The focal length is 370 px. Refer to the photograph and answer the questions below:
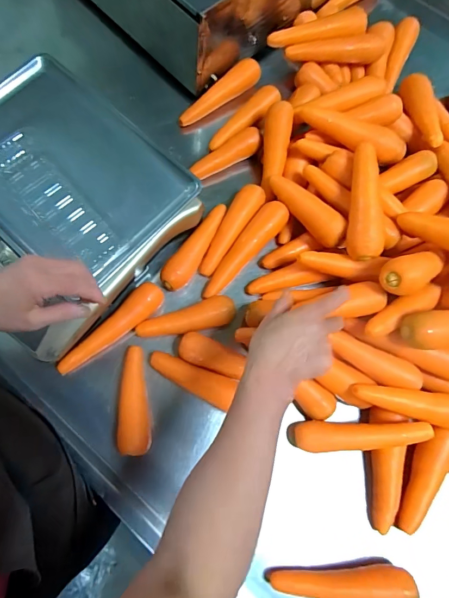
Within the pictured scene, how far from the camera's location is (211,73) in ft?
2.183

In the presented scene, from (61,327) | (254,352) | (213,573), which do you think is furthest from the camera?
(61,327)

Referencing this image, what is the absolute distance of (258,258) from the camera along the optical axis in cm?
64.2

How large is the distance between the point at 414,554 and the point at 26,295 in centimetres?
60.7

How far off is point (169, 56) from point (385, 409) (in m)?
0.711

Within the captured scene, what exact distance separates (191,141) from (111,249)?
33.0 cm

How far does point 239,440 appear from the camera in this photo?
344 mm

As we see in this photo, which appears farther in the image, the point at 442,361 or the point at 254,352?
the point at 442,361

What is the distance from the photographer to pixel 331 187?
22.84 inches

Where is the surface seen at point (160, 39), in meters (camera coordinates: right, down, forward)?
(-0.123, -0.484, 0.683)

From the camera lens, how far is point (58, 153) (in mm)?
511

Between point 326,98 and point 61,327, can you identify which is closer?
point 61,327

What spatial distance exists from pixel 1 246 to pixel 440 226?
1.986 ft

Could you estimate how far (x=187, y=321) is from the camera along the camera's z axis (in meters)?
0.553

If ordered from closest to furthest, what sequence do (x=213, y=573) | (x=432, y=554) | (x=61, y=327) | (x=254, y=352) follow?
(x=213, y=573)
(x=254, y=352)
(x=61, y=327)
(x=432, y=554)

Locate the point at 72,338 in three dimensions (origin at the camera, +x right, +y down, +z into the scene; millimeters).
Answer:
(-214, 55, 498)

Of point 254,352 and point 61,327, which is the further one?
point 61,327

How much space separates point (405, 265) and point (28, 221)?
505mm

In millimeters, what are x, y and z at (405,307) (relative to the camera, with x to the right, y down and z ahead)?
(245, 12, 535)

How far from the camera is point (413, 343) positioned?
51.4 cm

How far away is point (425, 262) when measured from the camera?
0.528 metres

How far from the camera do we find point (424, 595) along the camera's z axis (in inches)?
20.22

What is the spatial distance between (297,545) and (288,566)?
0.125ft
